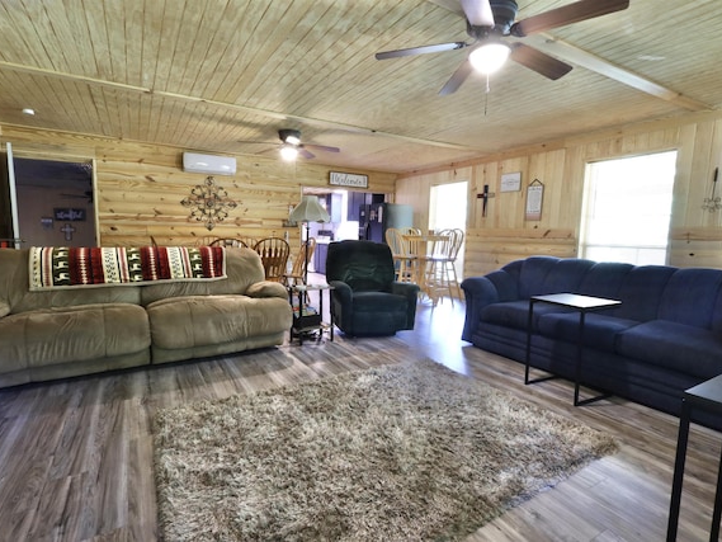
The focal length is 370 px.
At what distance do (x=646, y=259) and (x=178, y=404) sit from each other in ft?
16.3

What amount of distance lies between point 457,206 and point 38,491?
6.46 metres

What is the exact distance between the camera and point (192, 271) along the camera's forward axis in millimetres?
3414

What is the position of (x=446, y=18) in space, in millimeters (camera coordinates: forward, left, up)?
(2247, -508, 1524)

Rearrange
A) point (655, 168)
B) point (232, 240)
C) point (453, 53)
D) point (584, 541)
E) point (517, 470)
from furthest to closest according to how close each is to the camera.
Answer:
point (232, 240) > point (655, 168) > point (453, 53) > point (517, 470) > point (584, 541)

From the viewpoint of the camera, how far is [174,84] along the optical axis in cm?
321

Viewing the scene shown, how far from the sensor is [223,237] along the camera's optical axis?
20.7 ft

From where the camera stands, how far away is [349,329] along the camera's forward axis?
375 centimetres

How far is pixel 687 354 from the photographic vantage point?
90.3 inches

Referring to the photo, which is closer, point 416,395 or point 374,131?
point 416,395

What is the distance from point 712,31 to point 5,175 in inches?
291

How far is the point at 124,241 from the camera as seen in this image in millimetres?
5629

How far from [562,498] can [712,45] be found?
299cm

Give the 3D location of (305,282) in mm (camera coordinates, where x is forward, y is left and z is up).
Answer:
(4205, 647, -130)

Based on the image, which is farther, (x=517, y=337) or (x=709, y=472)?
(x=517, y=337)

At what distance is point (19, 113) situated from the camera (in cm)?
411

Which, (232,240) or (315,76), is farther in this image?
(232,240)

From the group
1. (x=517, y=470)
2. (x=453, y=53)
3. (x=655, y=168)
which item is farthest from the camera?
(x=655, y=168)

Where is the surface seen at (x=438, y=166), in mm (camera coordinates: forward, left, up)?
(6918, -1424, 1936)

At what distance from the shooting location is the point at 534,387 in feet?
8.87

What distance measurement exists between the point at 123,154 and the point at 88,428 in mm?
4806

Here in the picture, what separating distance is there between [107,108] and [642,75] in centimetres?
507

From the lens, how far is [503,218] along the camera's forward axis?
578cm
